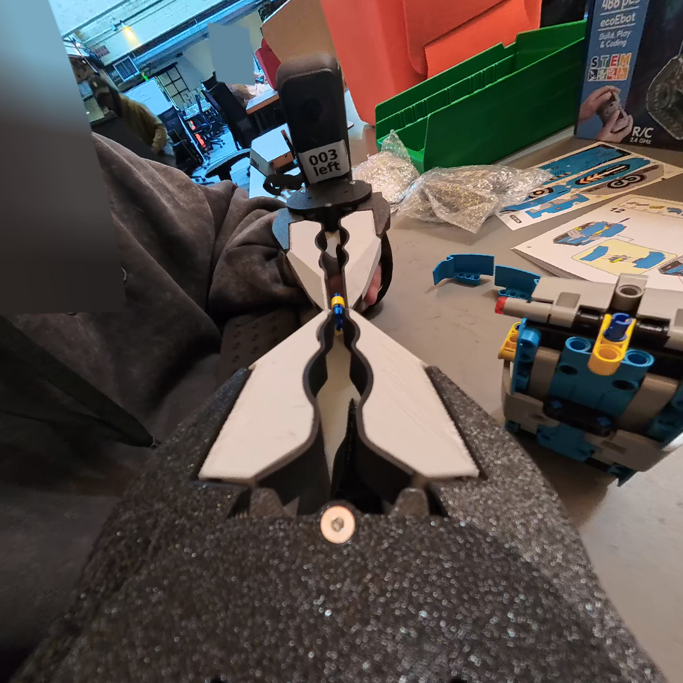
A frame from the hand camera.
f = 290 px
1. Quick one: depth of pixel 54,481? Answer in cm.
Around 19.6 centimeters.
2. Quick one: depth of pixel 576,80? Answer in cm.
Around 39.0 centimeters.
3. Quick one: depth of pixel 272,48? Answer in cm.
Around 93.6 centimeters.
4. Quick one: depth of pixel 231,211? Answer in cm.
Around 37.9 centimeters.
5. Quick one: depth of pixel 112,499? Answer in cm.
Around 21.9 centimeters.
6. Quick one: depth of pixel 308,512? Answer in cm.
Around 18.5 centimeters.
